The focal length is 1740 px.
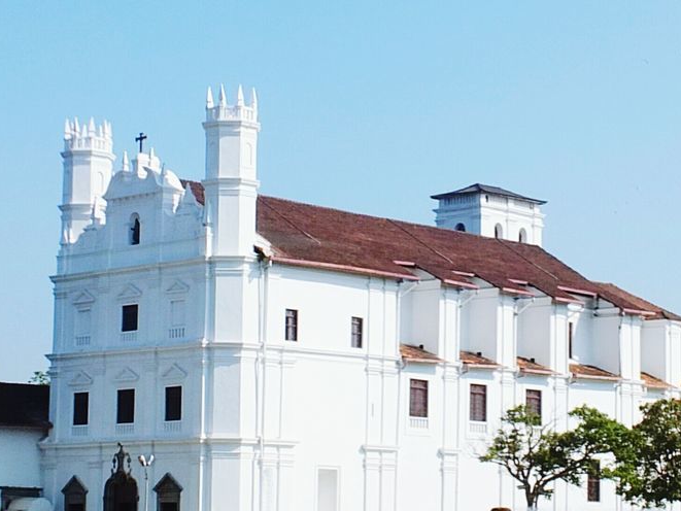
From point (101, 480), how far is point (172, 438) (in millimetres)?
3351

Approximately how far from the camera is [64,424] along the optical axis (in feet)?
193

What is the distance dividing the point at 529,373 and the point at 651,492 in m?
8.85

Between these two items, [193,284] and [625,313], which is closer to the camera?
[193,284]

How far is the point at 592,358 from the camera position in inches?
2679

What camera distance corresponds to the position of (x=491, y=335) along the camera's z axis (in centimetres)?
6252

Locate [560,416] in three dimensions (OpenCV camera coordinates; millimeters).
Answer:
(8202, 6001, 64405)

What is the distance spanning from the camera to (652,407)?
5620cm

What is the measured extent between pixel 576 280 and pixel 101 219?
21.2 meters

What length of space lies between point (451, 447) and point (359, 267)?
284 inches

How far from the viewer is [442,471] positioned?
5906 cm

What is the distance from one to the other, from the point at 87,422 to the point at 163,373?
3.92 meters

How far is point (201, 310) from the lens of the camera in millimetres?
55358

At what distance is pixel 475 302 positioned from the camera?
63134 millimetres

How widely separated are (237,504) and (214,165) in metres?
10.8

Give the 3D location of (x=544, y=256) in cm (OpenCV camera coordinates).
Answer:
(862, 2, 7332)

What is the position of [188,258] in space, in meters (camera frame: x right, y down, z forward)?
(-4.89, 0.09, 56.16)

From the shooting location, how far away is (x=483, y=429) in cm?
6082

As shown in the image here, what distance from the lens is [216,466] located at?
5383 cm

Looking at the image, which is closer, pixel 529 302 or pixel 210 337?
pixel 210 337
